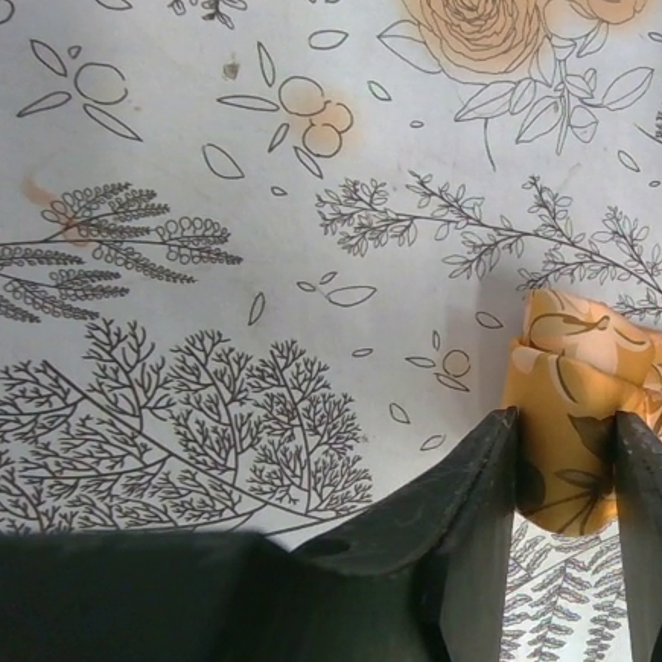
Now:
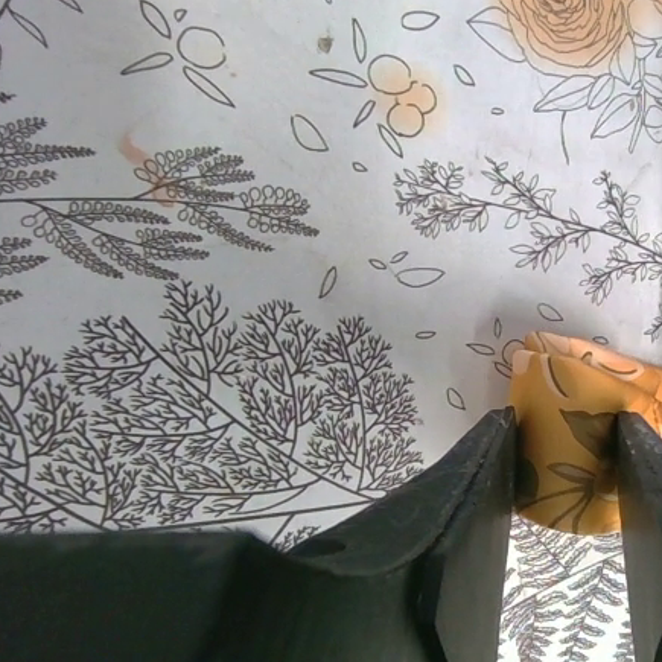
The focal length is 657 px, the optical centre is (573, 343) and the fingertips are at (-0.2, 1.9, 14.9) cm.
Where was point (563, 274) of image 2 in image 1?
[499, 281]
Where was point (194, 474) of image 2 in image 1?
[133, 511]
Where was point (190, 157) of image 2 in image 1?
[100, 195]
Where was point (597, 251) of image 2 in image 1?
[532, 255]
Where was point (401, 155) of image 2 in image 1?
[320, 176]
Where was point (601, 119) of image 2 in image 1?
[526, 123]
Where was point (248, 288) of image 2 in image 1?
[174, 321]
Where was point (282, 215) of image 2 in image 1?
[202, 245]
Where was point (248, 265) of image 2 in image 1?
[171, 298]
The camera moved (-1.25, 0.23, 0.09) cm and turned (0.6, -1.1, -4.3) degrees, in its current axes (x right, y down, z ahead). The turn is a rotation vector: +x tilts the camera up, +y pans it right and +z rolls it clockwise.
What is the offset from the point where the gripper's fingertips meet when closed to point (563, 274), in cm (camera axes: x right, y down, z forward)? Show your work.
Match in image 1: (499, 281)
Lens distortion: small
Corrected for the turn = (499, 281) rotated by (-0.6, 1.1, 4.3) degrees = (516, 283)
Shift in x = 516 - 563 = -47 px
Pixels from centre = 516 - 573 = -57 px
Depth = (focal length * move right - pixels from centre * move ahead) / shift = (657 * (-1.25) - (-57) * 0.09) / (-47) = (-821.25 - (-5.13)) / (-47) = -816.12 / (-47) = 17.4 cm
Right of the camera = (x - centre x) * depth / focal length = (563 - 573) * 17.4 / 657 = -0.3 cm
Down from the camera = (y - centre y) * depth / focal length = (274 - 343) * 17.4 / 657 = -1.8 cm
Offset = (right, down, depth) - fingertips = (-0.3, -1.8, 17.4) - (-0.2, 1.9, 14.9) = (-0.1, -3.7, 2.5) cm
Between the fingers? no
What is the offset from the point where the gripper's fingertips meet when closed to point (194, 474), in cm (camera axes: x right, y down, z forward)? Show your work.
Match in image 1: (133, 511)
Lens distortion: small
Corrected for the turn = (133, 511) rotated by (-0.6, 1.1, 4.3) degrees = (139, 483)
Shift in x = 139 - 194 = -55 px
Pixels from centre = 139 - 573 = -434 px
Depth = (focal length * move right - pixels from centre * move ahead) / shift = (657 * (-1.25) - (-434) * 0.09) / (-55) = (-821.25 - (-39.06)) / (-55) = -782.19 / (-55) = 14.2 cm
Right of the camera = (x - centre x) * depth / focal length = (194 - 573) * 14.2 / 657 = -8.2 cm
Down from the camera = (y - centre y) * depth / focal length = (474 - 343) * 14.2 / 657 = 2.8 cm
Offset = (right, down, depth) - fingertips = (-8.2, 2.8, 14.2) - (-0.2, 1.9, 14.9) = (-8.0, 0.9, -0.7) cm
Between the fingers? no
